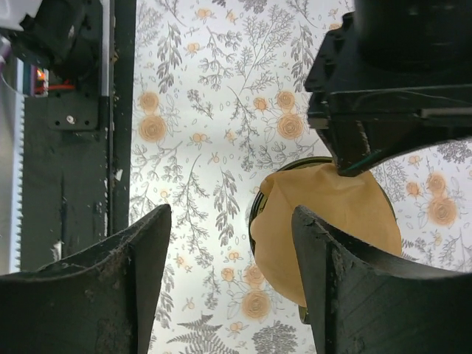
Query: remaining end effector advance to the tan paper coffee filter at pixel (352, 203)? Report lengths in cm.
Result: Roughly 3.2 cm.
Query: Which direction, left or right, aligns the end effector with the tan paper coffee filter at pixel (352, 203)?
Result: I'd say right.
